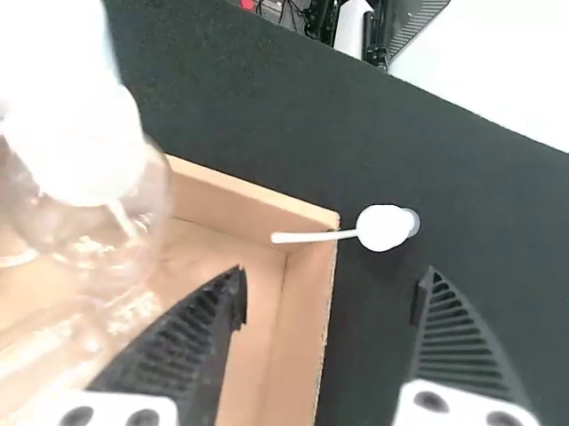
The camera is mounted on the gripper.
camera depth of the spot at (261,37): 21.9 cm
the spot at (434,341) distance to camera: 9.2 cm
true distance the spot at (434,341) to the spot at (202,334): 5.3 cm
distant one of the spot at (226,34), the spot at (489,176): The spot at (489,176)
